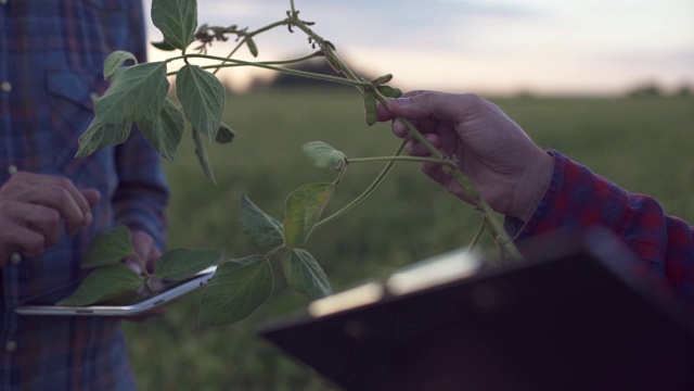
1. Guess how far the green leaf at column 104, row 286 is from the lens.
around 136.3 centimetres
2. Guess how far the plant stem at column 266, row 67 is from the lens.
around 114.5 centimetres
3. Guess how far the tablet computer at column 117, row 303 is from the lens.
around 134.4 centimetres
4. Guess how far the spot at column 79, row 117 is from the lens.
around 166.4 centimetres
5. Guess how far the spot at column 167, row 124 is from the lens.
around 113.5 centimetres
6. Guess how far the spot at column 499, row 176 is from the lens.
around 127.6 centimetres
